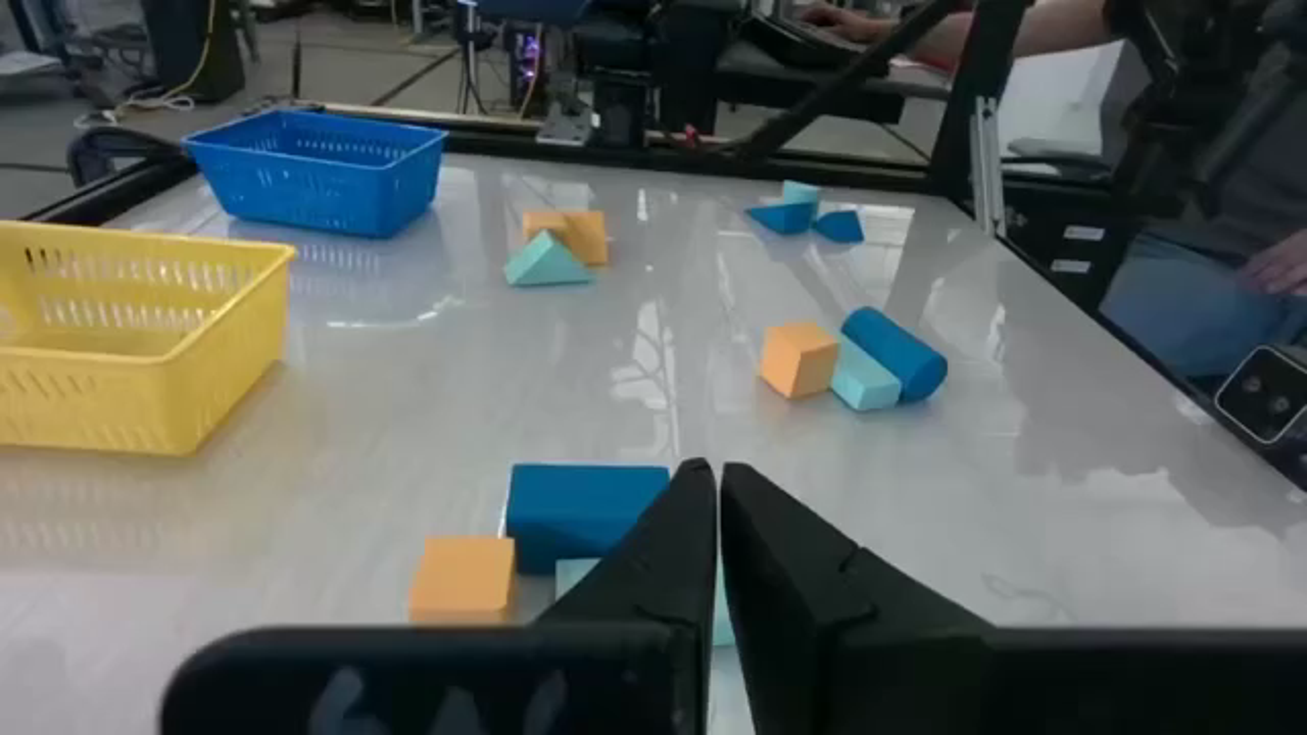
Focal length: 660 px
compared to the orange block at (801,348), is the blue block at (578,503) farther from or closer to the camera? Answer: closer
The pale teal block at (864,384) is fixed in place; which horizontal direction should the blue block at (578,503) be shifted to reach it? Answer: right
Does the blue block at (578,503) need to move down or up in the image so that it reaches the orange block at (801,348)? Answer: up
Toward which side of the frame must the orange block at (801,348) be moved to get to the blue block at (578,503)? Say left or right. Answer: left
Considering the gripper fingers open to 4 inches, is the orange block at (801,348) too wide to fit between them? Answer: no
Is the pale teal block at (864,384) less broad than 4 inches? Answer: yes
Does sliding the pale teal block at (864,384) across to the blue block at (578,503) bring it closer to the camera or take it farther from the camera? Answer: closer
